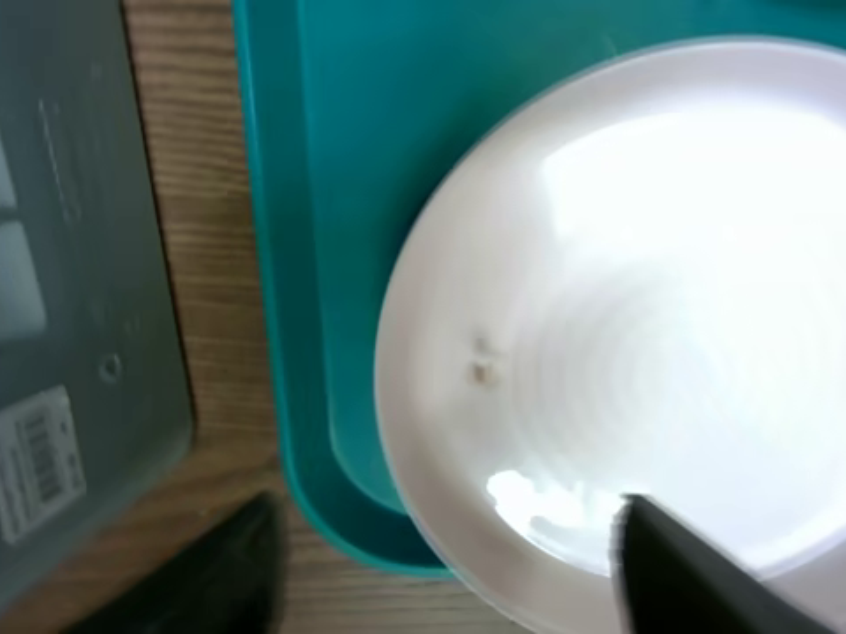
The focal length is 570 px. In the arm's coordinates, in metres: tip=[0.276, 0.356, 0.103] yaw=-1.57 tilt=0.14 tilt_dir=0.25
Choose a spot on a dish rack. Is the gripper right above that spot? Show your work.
Dish rack: pixel (66, 210)
Where the gripper would land: (458, 350)
Offset right in the picture ~ -0.106 m
Offset up in the picture ~ 0.043 m
Picture right, in the arm's axes = (cos(yaw), sin(yaw)) = (cos(-1.57), sin(-1.57)) = (0.001, -1.000)
Picture up, in the arm's axes = (-sin(yaw), cos(yaw)) = (1.000, 0.001)
Move = offset right * picture right + offset up * picture up = -0.106 * (0.001, -1.000) + 0.043 * (1.000, 0.001) = (0.043, 0.106) m
New position = tip + move = (0.276, 0.356) + (0.043, 0.106) = (0.319, 0.462) m
Distance to move = sqrt(0.043**2 + 0.106**2) = 0.114 m
Lined up (within 0.02 m)? 0.114 >= 0.02, so no
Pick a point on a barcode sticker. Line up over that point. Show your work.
Barcode sticker: pixel (41, 462)
Where the gripper would land: (458, 350)
Offset right in the picture ~ -0.107 m
Offset up in the picture ~ -0.018 m
Picture right, in the arm's axes = (cos(yaw), sin(yaw)) = (cos(-1.57), sin(-1.57)) = (0.001, -1.000)
Picture up, in the arm's axes = (-sin(yaw), cos(yaw)) = (1.000, 0.001)
Move = offset right * picture right + offset up * picture up = -0.107 * (0.001, -1.000) + (-0.018) * (1.000, 0.001) = (-0.018, 0.107) m
New position = tip + move = (0.276, 0.356) + (-0.018, 0.107) = (0.258, 0.463) m
Distance to move = sqrt((-0.018)**2 + 0.107**2) = 0.109 m
Already lined up (within 0.02 m)? 0.109 >= 0.02, so no
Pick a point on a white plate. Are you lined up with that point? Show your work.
White plate: pixel (735, 302)
Where the gripper would land: (458, 350)
Offset right in the picture ~ 0.082 m
Offset up in the picture ~ 0.016 m
Picture right, in the arm's axes = (cos(yaw), sin(yaw)) = (cos(-1.57), sin(-1.57)) = (0.001, -1.000)
Picture up, in the arm's axes = (-sin(yaw), cos(yaw)) = (1.000, 0.001)
Move = offset right * picture right + offset up * picture up = 0.082 * (0.001, -1.000) + 0.016 * (1.000, 0.001) = (0.016, -0.082) m
New position = tip + move = (0.276, 0.356) + (0.016, -0.082) = (0.292, 0.274) m
Distance to move = sqrt(0.016**2 + (-0.082)**2) = 0.084 m
Lined up (within 0.02 m)? 0.084 >= 0.02, so no
